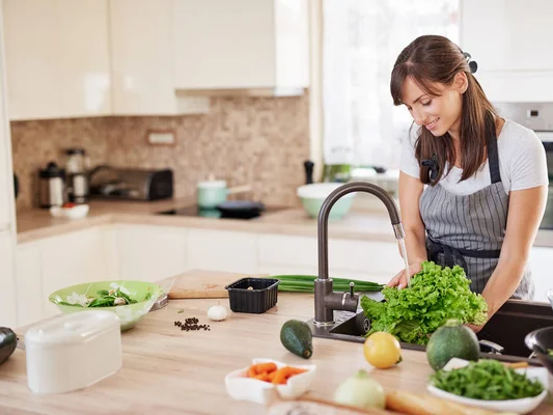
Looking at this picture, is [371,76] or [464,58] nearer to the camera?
[464,58]

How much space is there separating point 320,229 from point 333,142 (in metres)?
2.56

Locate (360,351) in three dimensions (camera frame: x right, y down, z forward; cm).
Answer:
(22, 37, 203)

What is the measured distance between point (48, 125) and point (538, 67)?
293 cm

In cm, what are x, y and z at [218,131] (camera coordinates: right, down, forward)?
(-36, -48, 498)

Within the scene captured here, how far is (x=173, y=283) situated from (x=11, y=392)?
0.97 metres

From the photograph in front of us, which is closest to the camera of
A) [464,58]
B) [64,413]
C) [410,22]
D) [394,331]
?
[64,413]

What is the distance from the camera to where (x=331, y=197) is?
6.90ft

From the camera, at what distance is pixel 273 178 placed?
4.85m

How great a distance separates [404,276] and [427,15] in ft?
7.79

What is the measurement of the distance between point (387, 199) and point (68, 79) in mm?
2916

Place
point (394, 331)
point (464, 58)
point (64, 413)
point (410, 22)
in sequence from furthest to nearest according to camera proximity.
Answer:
point (410, 22), point (464, 58), point (394, 331), point (64, 413)

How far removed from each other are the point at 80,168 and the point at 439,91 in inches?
125

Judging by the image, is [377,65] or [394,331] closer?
[394,331]

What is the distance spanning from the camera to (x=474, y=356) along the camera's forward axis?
179 centimetres

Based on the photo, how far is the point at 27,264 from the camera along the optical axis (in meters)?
3.97

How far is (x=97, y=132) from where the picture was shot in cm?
531

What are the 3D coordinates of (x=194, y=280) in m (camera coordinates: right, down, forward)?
(-0.29, 0.26, 2.79)

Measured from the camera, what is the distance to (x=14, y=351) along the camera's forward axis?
2052mm

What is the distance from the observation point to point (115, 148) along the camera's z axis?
536 centimetres

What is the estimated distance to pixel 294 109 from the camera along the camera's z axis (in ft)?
15.5

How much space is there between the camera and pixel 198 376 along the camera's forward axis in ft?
6.20

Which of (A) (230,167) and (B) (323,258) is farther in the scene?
(A) (230,167)
